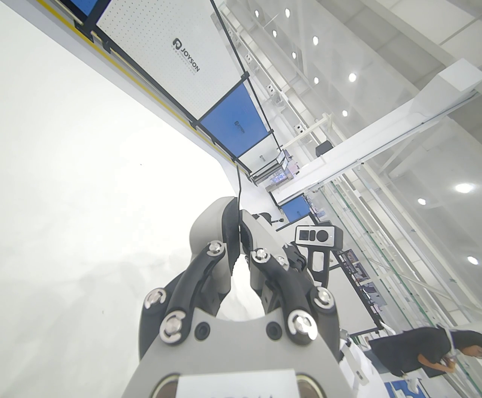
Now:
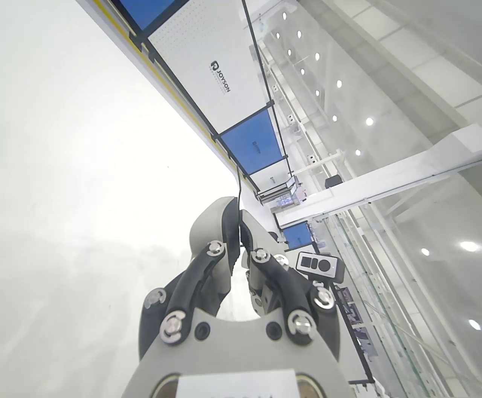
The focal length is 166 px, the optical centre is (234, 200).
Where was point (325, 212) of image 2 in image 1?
[320, 180]
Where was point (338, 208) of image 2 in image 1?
[332, 174]
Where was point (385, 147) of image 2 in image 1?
[371, 103]
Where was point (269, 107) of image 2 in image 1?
[245, 81]
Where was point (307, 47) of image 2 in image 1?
[275, 4]
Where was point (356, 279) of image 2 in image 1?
[358, 240]
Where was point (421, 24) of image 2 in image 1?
out of view
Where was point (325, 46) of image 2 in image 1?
[294, 0]
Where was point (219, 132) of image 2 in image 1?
[197, 117]
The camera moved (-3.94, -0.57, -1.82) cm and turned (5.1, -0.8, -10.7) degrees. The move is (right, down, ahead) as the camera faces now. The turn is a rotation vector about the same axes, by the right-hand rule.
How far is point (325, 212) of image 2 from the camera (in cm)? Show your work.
In image 1: (320, 180)
Lens distortion: small
Corrected for the turn = (320, 180) rotated by (-5.1, 0.8, 10.7) degrees = (324, 211)
Shift in x = 324 - 325 = -1 px, too small to triangulate
Estimated depth ≈ 282.6 cm
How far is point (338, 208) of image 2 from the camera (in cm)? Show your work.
In image 1: (332, 174)
Lens distortion: small
Corrected for the turn = (332, 174) rotated by (-5.1, 0.8, 10.7) degrees = (336, 208)
Shift in x = 336 - 338 = -2 px, too small to triangulate
Estimated depth ≈ 270.3 cm
